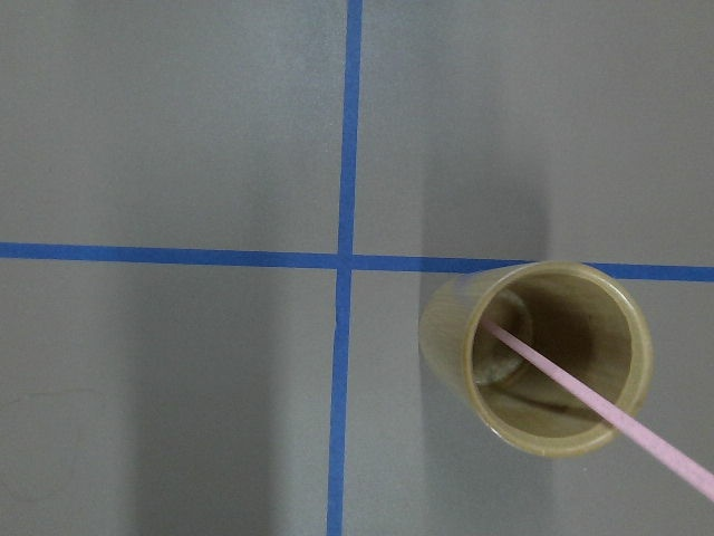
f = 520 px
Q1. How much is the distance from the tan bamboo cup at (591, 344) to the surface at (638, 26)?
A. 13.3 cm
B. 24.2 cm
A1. B

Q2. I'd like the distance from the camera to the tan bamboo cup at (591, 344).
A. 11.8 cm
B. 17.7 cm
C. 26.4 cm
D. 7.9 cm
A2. C

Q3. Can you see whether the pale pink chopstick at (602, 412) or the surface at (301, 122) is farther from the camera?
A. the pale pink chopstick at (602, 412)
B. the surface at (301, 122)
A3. B

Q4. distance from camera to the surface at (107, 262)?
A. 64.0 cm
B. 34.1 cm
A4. B

